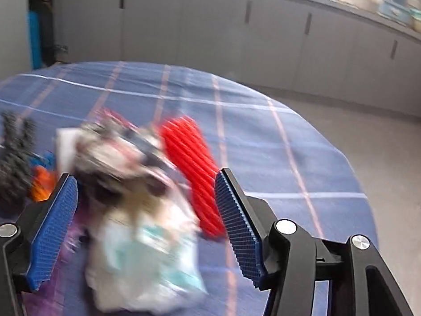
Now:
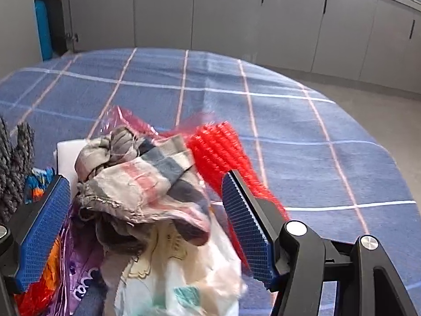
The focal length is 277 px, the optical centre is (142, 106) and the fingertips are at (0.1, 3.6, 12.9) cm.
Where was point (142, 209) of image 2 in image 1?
[123, 171]
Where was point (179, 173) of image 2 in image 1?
[152, 151]
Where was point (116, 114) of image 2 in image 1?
[104, 115]
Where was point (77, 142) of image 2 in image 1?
[74, 131]
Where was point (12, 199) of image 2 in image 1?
[23, 174]
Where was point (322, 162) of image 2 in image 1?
[279, 160]
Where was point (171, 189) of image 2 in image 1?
[148, 161]
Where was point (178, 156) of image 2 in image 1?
[152, 140]
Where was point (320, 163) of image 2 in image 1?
[277, 160]
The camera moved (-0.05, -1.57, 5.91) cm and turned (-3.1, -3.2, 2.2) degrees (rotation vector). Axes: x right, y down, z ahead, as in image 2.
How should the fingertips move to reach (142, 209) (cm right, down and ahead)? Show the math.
Same point in image 1: (123, 171)
Lens distortion: too large to triangulate
Depth by eye ≈ 12.5 cm
Right of the camera ≈ 0.0 cm
Down from the camera ≈ 4.9 cm
Offset = (right, down, depth) - fingertips = (0.0, 4.9, 12.5) - (0.1, 3.6, 12.9) = (-0.1, 1.3, -0.4) cm
Between the fingers? maybe
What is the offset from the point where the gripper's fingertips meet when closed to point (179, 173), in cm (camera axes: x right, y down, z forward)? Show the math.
Same point in image 1: (152, 151)
Lens distortion: small
With the camera's turn undone = (152, 151) rotated by (3.1, 3.2, -2.2) degrees = (169, 135)
Parallax in y = 135 - 173 = -38 px
Pixels from centre = 135 - 106 = 29 px
Depth = (focal length · move down - pixels from centre · move ahead) / parallax = (277 · (-1.57) - 29 · 5.91) / (-38) = (-434.89 - 171.39) / (-38) = -606.28 / (-38) = 16.0 cm
Right of the camera = (x - centre x) · depth / focal length = (179 - 142) · 16.0 / 277 = 2.1 cm
Down from the camera = (y - centre y) · depth / focal length = (173 - 106) · 16.0 / 277 = 3.9 cm
Offset = (right, down, depth) - fingertips = (2.1, 3.9, 16.0) - (0.1, 3.6, 12.9) = (2.0, 0.3, 3.1) cm
Between the fingers? no
